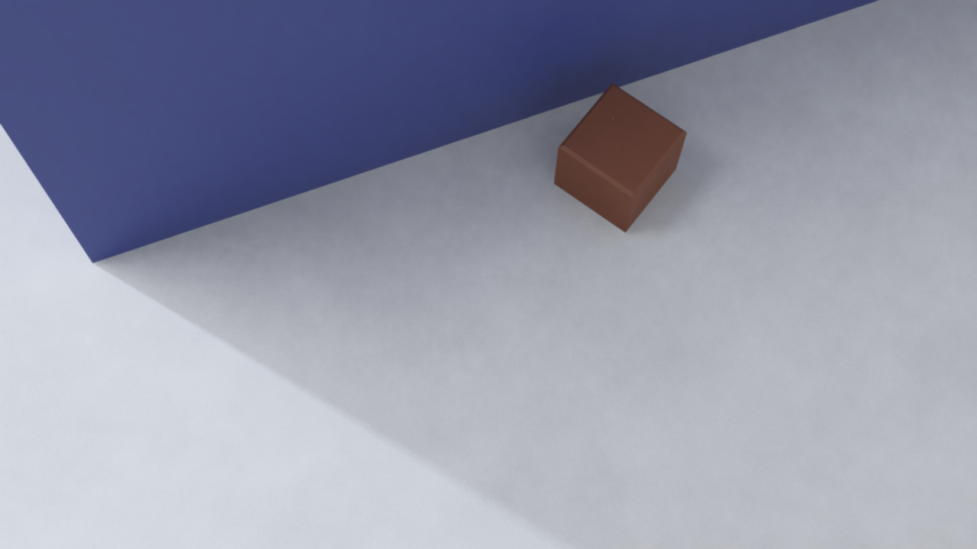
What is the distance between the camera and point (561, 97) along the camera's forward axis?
1.776ft

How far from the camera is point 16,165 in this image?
0.537 meters

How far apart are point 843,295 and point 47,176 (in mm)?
279

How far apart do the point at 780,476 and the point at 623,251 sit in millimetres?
99

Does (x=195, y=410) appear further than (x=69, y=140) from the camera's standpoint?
Yes

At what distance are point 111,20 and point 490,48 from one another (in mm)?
139

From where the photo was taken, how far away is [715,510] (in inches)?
19.37

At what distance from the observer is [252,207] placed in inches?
20.84

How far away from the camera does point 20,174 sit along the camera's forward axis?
0.536m

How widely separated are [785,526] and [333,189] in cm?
20.3

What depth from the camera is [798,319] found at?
1.699ft

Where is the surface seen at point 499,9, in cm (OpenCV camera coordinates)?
(0.4, -8.6, 46.7)

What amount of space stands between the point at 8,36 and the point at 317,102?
0.385ft

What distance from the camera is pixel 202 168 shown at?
490mm

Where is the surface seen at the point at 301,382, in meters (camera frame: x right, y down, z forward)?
(-0.066, 0.038, 0.507)

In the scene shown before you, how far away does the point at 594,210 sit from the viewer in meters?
0.531

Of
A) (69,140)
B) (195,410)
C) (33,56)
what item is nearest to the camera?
(33,56)

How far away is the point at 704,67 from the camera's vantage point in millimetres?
555

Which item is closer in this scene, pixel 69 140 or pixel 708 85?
pixel 69 140

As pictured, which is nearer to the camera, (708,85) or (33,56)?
(33,56)

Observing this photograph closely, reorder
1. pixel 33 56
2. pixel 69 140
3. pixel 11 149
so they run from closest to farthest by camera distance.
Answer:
pixel 33 56 → pixel 69 140 → pixel 11 149

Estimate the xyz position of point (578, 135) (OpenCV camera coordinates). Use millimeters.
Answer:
(32, -49, 507)

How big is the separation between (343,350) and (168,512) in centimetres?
8.2
